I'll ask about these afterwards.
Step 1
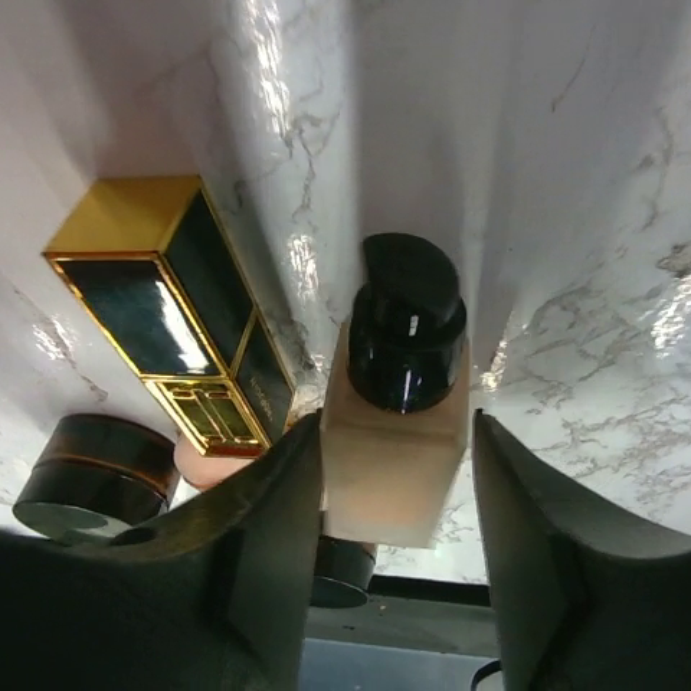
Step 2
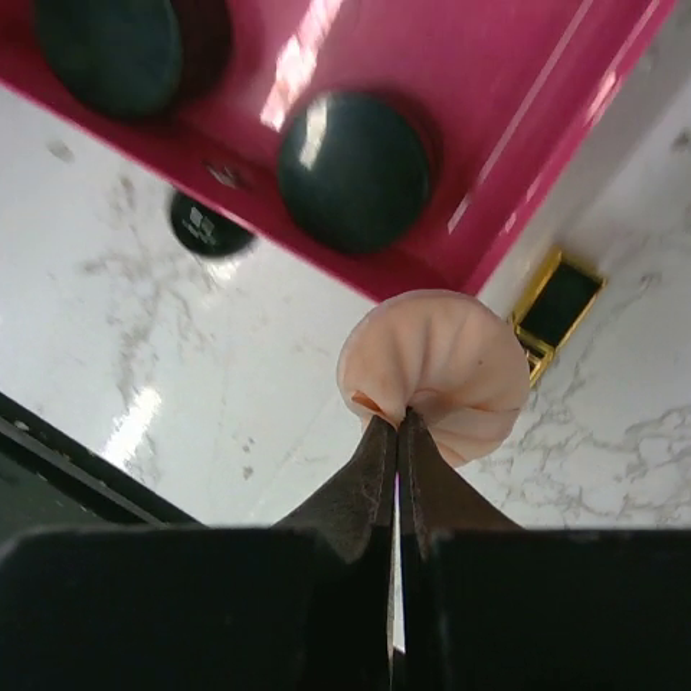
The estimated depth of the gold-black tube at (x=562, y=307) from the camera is 9.1 inches.
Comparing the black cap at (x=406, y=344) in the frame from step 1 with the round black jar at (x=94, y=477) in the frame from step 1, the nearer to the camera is the black cap.
